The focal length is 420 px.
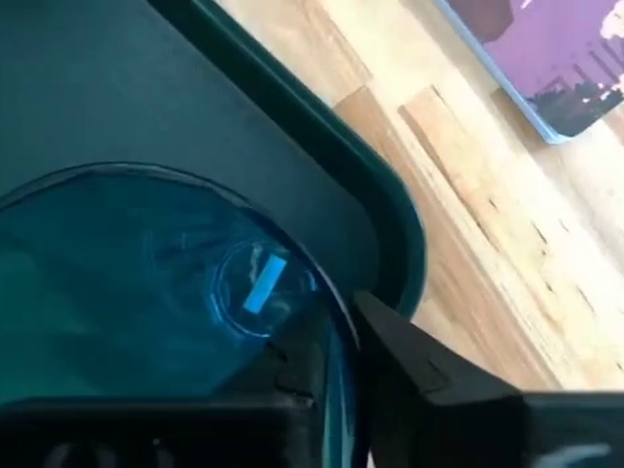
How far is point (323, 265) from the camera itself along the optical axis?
234 mm

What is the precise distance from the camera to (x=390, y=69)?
0.237 m

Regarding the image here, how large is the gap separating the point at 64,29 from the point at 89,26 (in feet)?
0.049

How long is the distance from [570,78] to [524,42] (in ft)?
0.102

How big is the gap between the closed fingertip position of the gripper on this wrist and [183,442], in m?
0.077

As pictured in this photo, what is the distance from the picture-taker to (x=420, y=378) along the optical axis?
63 millimetres

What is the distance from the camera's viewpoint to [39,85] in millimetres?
238

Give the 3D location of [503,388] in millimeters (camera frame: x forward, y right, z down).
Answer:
(61, 28, 22)

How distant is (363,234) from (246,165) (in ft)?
0.249

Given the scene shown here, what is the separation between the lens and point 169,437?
34mm

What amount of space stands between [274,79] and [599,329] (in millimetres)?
223

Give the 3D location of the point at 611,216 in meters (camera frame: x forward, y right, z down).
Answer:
(0.234, 0.165, -0.010)

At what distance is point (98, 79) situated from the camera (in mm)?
238

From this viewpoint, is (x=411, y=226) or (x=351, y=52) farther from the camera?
(x=351, y=52)

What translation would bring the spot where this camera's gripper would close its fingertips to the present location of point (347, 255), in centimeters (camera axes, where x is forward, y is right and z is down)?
(12.5, 1.2, -0.7)

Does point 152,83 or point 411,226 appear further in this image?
point 152,83

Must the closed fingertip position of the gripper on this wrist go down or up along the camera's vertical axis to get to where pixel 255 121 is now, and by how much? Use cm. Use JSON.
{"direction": "up", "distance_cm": 8.2}

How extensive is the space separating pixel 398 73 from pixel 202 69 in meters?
0.111

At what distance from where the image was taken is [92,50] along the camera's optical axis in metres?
0.238

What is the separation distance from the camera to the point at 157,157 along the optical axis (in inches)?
9.31

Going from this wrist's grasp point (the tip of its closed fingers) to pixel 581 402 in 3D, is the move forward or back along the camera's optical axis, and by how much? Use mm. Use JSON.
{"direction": "back", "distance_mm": 73}

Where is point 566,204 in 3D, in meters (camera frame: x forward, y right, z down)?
(0.234, 0.140, -0.016)

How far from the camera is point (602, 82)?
0.740 feet

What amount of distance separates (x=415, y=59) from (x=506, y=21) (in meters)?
0.051
